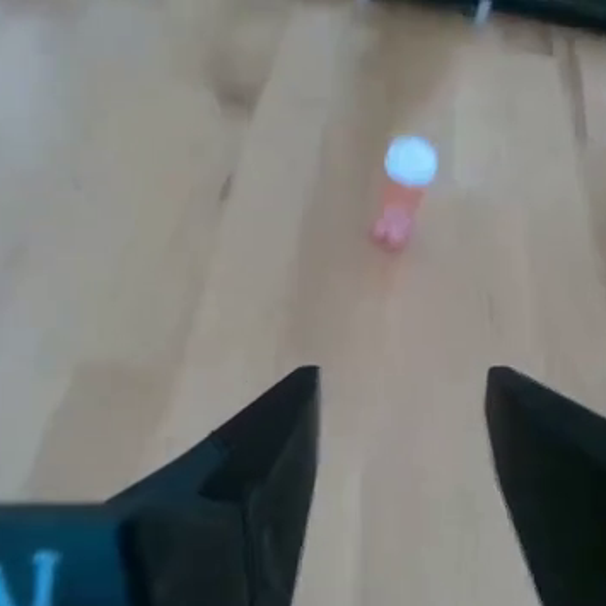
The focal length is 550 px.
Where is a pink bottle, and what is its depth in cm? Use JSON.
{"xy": [412, 154], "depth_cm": 28.6}
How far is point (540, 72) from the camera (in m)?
0.48
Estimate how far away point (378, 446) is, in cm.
25.9
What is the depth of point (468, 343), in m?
0.30
